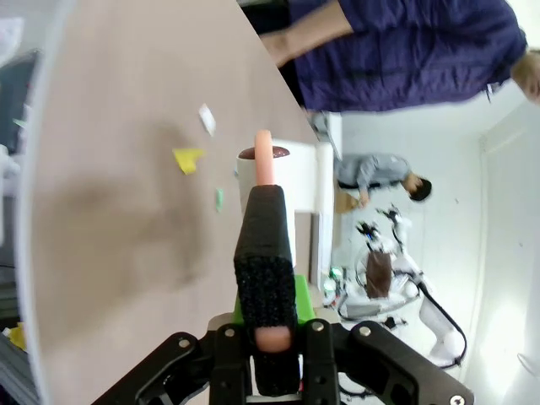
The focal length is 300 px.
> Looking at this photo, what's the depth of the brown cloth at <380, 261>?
Roughly 950 mm.
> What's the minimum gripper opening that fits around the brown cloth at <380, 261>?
Roughly 84 mm.
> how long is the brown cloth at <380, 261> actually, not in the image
Roughly 152 mm.
